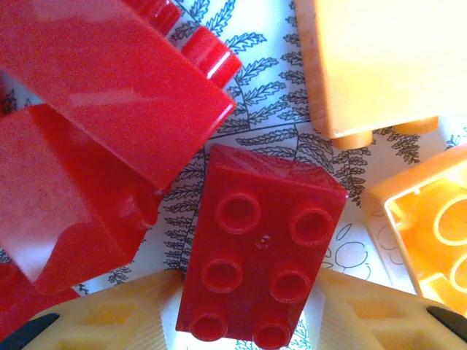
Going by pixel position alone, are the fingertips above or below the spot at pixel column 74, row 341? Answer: above
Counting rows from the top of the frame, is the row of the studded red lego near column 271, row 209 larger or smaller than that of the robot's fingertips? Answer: smaller
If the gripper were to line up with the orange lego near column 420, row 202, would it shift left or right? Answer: right
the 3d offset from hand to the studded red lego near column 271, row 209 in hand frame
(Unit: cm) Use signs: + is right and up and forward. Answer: (0.6, 3.7, -1.5)
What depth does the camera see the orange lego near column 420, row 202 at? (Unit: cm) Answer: 7.3
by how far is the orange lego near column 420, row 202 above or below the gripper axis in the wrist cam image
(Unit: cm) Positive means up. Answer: 3.4
